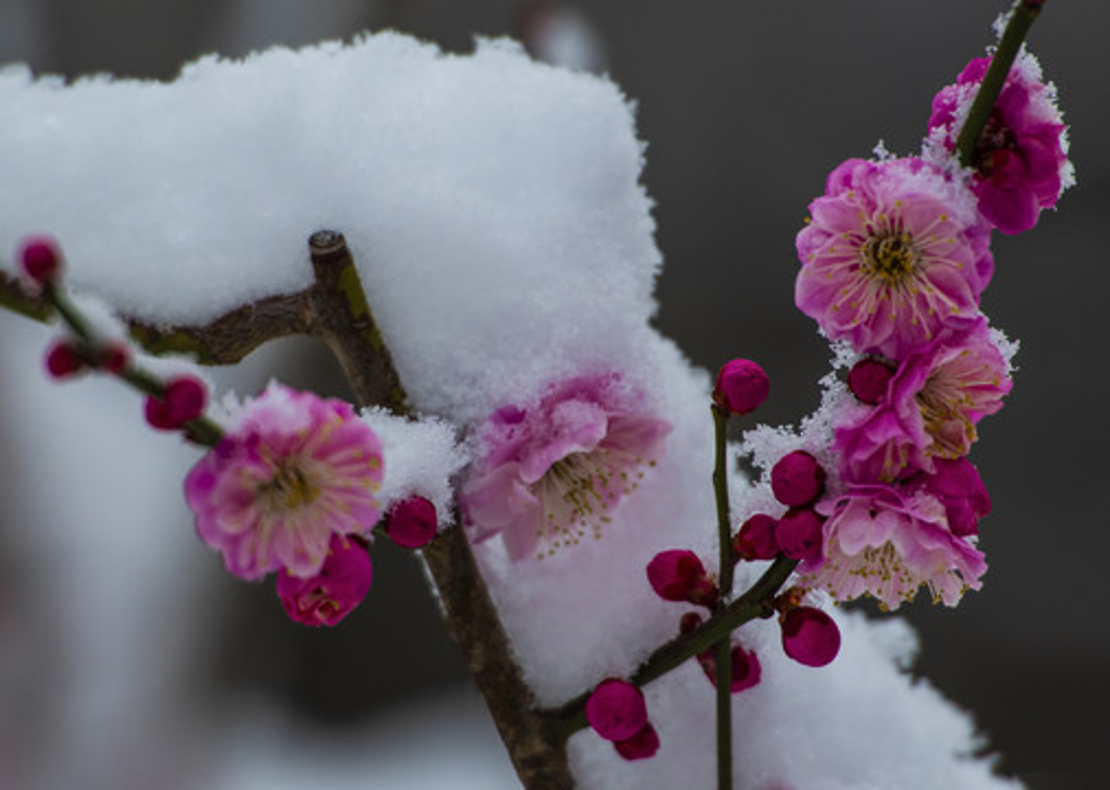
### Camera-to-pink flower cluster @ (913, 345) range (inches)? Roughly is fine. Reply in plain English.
Looks like 8 in.

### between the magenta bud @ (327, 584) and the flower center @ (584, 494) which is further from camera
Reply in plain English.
The flower center is more distant.

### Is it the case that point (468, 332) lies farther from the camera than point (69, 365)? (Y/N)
Y

